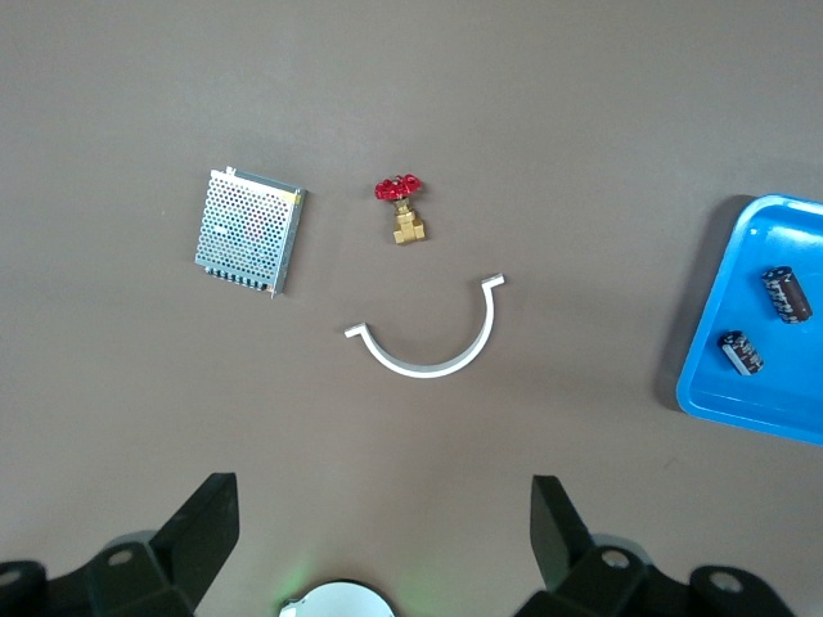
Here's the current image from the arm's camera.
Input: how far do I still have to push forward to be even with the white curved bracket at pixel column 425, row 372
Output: 0.441 m.
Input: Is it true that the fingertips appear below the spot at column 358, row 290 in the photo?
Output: Yes.
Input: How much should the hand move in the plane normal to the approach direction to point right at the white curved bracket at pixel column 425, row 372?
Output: Right 0.021 m, then down 0.047 m.
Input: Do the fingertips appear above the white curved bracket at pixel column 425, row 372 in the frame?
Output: No.
